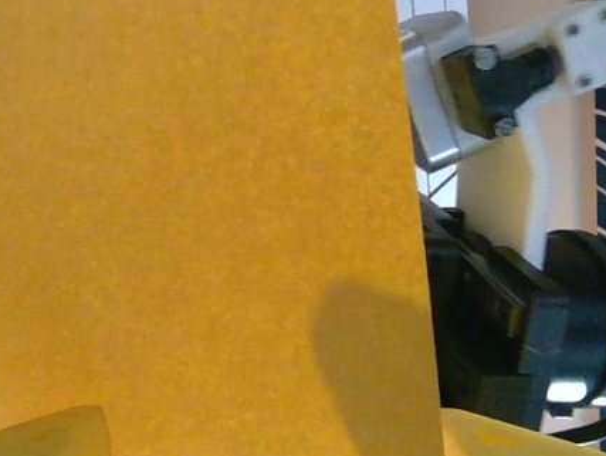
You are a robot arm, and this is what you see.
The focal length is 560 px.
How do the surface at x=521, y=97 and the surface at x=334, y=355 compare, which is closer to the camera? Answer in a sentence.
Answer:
The surface at x=334, y=355 is the nearer one.
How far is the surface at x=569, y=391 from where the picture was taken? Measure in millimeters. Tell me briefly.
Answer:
Estimated at 180 millimetres.
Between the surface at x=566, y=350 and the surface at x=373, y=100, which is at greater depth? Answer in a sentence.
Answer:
It would be the surface at x=566, y=350.
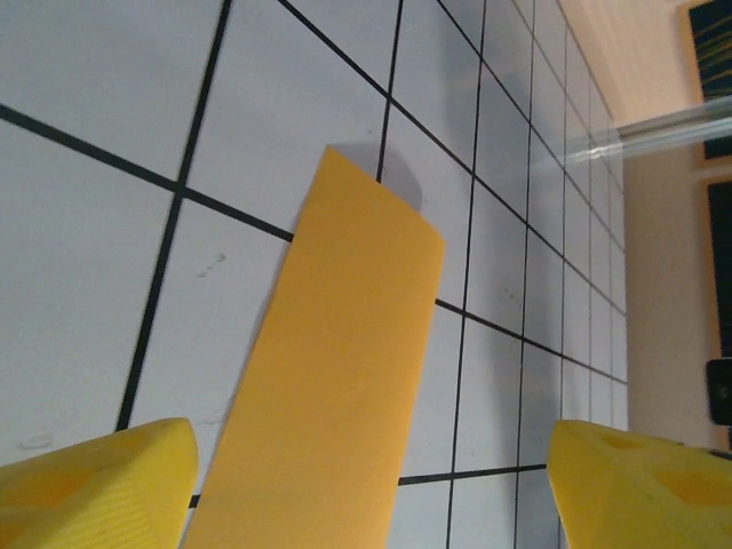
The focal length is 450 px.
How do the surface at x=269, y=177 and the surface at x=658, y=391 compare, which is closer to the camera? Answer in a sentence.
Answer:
The surface at x=269, y=177 is the nearer one.
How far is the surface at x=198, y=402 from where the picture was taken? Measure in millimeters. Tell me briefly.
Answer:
Estimated at 152 millimetres.
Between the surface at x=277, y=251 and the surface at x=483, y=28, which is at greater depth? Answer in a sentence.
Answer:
It would be the surface at x=483, y=28.
